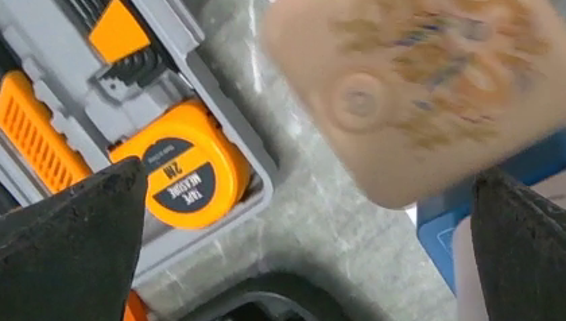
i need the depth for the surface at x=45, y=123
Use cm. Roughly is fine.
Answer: 31 centimeters
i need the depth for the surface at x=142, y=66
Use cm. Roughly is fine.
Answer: 29 centimeters
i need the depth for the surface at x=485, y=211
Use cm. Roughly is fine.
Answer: 13 centimeters
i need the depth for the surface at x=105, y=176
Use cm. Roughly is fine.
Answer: 13 centimeters
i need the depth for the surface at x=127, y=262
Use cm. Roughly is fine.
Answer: 14 centimeters
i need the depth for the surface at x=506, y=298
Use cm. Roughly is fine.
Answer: 12 centimeters
